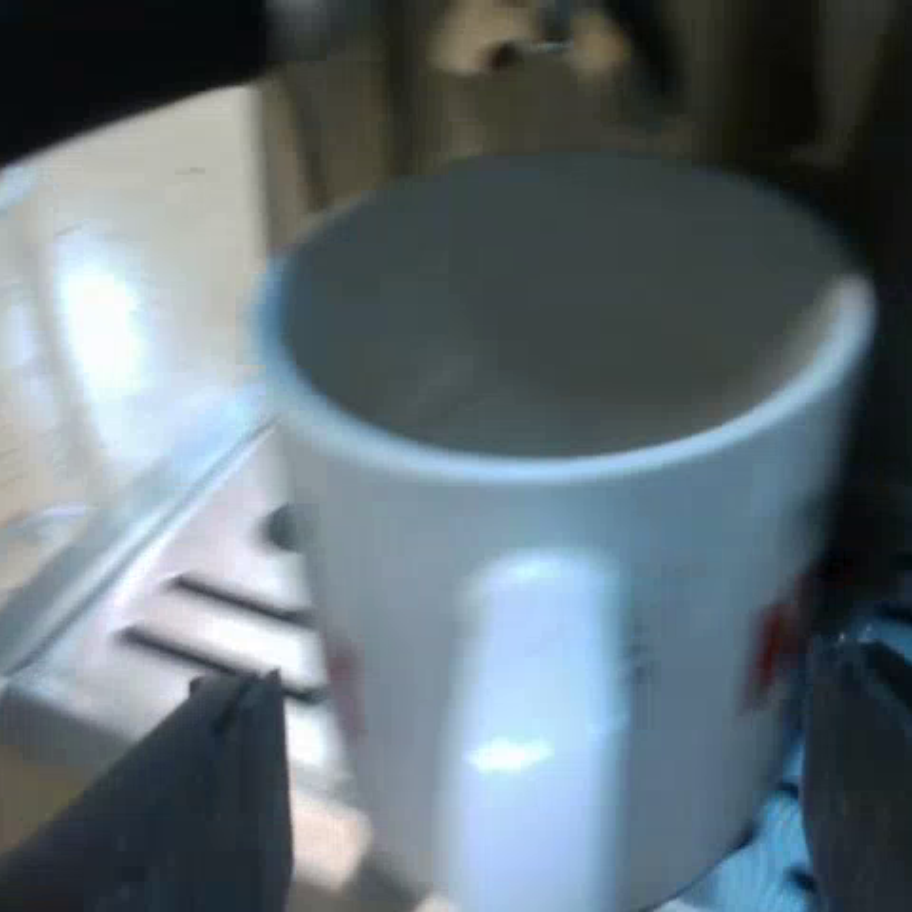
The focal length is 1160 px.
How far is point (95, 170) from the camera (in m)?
0.534
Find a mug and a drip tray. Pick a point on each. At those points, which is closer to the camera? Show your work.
Mug: at (565, 323), depth ≈ 19.2 cm
Drip tray: at (149, 608), depth ≈ 24.4 cm
Compare the depths: 19.2 < 24.4
Closer to the camera: mug
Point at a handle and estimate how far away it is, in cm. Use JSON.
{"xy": [529, 722], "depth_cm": 11.8}
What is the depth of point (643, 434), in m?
0.194
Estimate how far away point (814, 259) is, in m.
0.167
